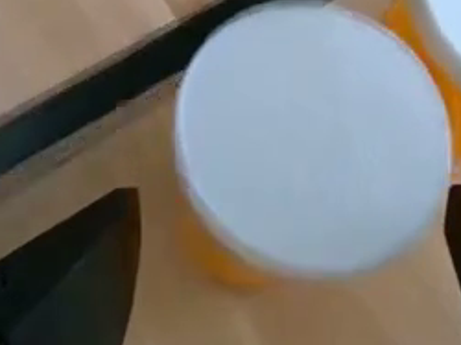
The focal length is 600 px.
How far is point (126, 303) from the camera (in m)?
0.094
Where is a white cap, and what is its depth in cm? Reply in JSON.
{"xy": [314, 135], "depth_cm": 8.8}
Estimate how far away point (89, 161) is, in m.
0.144
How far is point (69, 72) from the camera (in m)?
0.310
